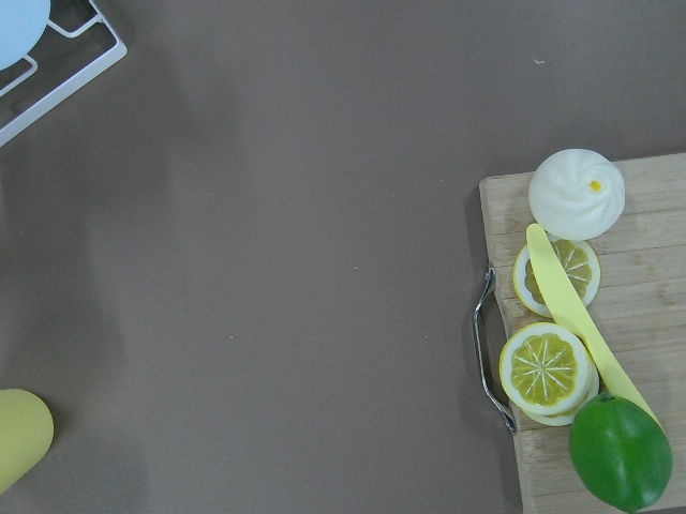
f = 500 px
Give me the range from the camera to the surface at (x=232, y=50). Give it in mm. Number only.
370

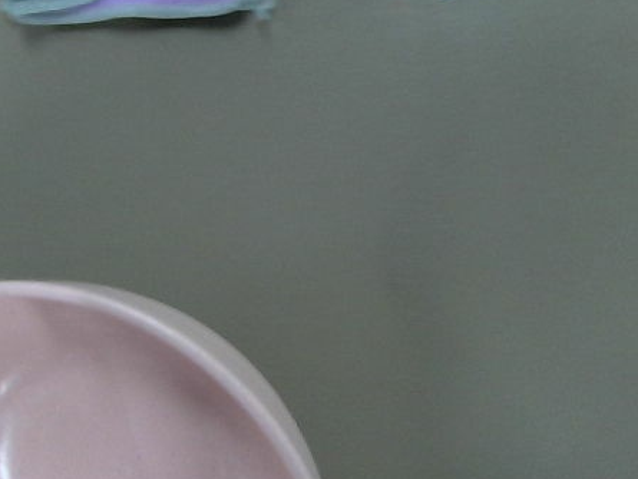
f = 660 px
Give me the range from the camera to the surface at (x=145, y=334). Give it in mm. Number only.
214

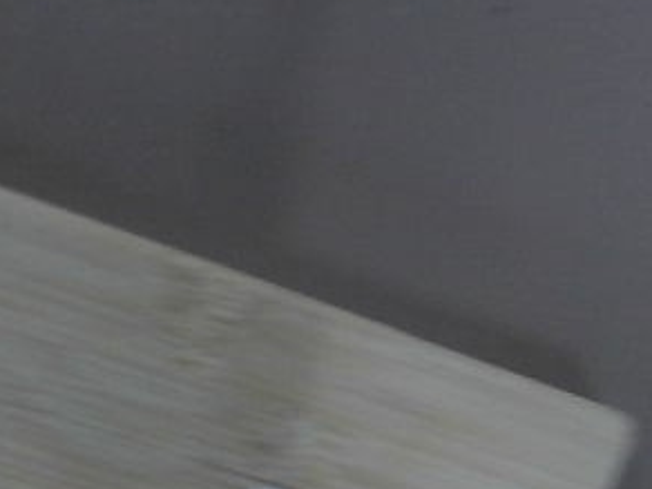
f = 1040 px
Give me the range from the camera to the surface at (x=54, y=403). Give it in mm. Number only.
187

